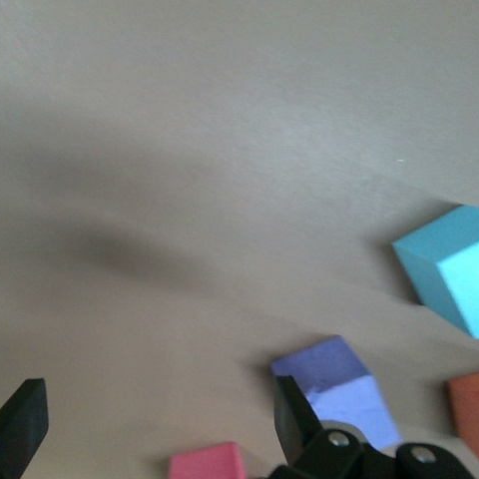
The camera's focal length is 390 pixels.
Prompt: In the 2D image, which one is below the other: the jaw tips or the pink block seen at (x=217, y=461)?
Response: the pink block seen at (x=217, y=461)

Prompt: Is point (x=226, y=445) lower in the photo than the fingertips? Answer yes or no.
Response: yes

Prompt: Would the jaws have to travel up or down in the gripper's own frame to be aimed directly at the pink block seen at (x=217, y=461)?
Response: down

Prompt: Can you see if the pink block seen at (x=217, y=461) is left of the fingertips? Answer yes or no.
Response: no

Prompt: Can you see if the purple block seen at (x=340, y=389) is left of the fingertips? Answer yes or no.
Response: no

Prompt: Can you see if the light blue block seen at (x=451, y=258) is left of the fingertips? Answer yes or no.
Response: no

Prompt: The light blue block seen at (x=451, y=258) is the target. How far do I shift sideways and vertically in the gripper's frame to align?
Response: 175 mm right; 40 mm up

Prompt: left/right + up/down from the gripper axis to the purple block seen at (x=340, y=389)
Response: 116 mm right; 51 mm down

